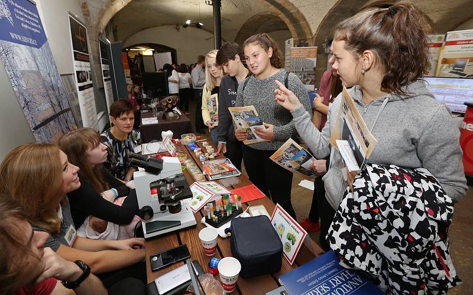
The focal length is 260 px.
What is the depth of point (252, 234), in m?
0.784
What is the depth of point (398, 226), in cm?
60.1
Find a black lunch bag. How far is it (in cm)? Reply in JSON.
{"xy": [256, 246], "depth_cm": 74.9}
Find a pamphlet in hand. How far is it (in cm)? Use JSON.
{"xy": [352, 135], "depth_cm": 69.8}
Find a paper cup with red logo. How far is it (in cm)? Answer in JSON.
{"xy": [229, 273], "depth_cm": 70.7}
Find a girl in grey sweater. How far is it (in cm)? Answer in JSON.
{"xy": [270, 117], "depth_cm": 133.2}
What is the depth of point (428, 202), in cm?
60.0
